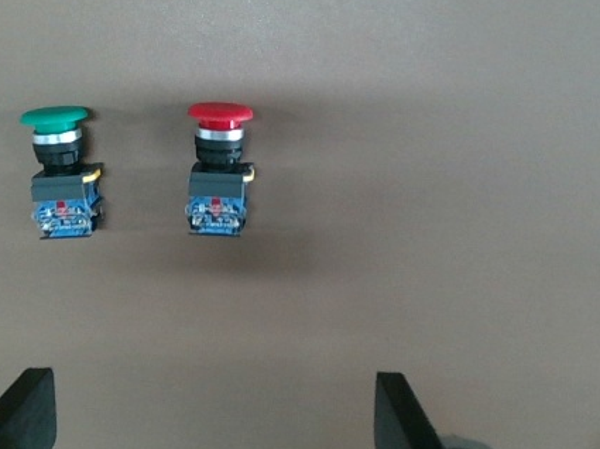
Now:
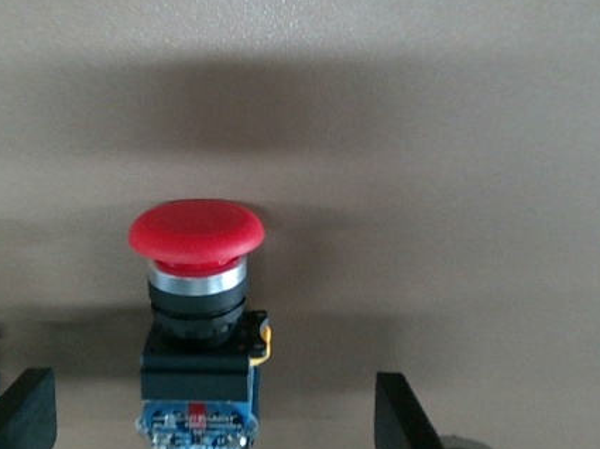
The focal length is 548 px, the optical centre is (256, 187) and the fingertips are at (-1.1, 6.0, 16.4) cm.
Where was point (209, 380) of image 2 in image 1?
[223, 185]
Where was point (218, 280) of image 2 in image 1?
[229, 133]
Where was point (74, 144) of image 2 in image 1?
[158, 69]
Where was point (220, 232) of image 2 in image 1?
[233, 109]
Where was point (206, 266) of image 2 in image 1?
[224, 123]
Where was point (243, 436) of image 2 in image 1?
[238, 219]
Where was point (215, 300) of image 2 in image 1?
[227, 143]
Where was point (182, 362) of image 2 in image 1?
[210, 175]
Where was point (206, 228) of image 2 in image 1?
[225, 109]
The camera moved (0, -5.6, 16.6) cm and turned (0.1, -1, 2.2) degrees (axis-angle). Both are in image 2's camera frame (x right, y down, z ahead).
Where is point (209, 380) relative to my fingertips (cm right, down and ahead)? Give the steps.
Same point in image 1: (223, 185)
Lens distortion: small
Without the rotation = (223, 185) rotated by (-0.1, 1, -2.2) degrees = (233, 187)
Shift in y = 187 - 380 = -193 px
Pixels from centre = 187 - 187 = 0 px
Depth = (focal length × move down - pixels from centre × move ahead) / shift = (548 × (-5.6) - 0 × 16.6) / (-193) = (-3068.8 - 0) / (-193) = -3068.8 / (-193) = 15.9 cm
Right of the camera = (x - centre x) × depth / focal length = (209 - 256) × 15.9 / 548 = -1.4 cm
Down from the camera = (y - centre y) × depth / focal length = (380 - 187) × 15.9 / 548 = 5.6 cm
Offset = (right, down, depth) - fingertips = (-1.4, 5.6, 15.9) - (-1.1, 6.0, 16.4) = (-0.3, -0.4, -0.5) cm
Between the fingers? yes
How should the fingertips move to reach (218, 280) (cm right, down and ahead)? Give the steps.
Same point in image 1: (229, 133)
Lens distortion: small
Without the rotation = (229, 133) rotated by (-0.1, 1, -2.2) degrees = (237, 135)
Shift in y = 135 - 280 = -145 px
Pixels from centre = 135 - 187 = -52 px
Depth = (focal length × move down - pixels from centre × move ahead) / shift = (548 × (-5.6) - (-52) × 16.6) / (-145) = (-3068.8 - (-863.2)) / (-145) = -2205.6 / (-145) = 15.2 cm
Right of the camera = (x - centre x) × depth / focal length = (218 - 256) × 15.2 / 548 = -1.1 cm
Down from the camera = (y - centre y) × depth / focal length = (280 - 187) × 15.2 / 548 = 2.6 cm
Offset = (right, down, depth) - fingertips = (-1.1, 2.6, 15.2) - (-1.1, 6.0, 16.4) = (0.0, -3.4, -1.2) cm
Between the fingers? no
